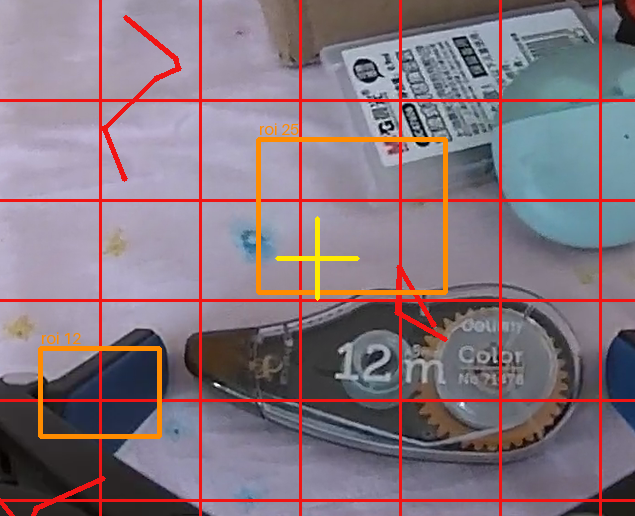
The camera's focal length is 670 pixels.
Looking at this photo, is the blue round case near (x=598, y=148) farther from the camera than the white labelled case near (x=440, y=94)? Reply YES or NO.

NO.

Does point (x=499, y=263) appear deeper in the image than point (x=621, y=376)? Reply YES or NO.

YES.

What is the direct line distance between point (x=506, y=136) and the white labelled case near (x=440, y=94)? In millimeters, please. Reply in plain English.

About 33 mm.

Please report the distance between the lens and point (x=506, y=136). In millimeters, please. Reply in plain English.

148 mm, roughly.

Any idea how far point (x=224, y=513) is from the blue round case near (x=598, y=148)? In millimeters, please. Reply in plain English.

Best guess: 116 mm.

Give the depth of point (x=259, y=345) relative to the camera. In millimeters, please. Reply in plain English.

Roughly 145 mm.

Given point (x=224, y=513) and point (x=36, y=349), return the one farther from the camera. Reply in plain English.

That's point (x=36, y=349).

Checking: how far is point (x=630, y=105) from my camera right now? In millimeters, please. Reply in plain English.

That's 143 mm.

